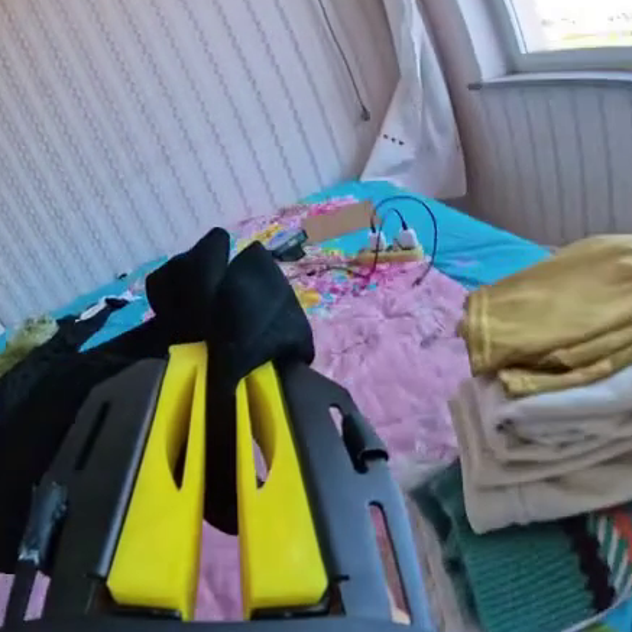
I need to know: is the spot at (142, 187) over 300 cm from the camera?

No

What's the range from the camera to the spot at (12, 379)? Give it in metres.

About 1.134 m

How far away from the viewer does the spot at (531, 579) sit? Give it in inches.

About 10.7 in

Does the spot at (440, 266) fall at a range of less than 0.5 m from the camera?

No

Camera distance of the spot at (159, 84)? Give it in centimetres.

About 158.2 cm

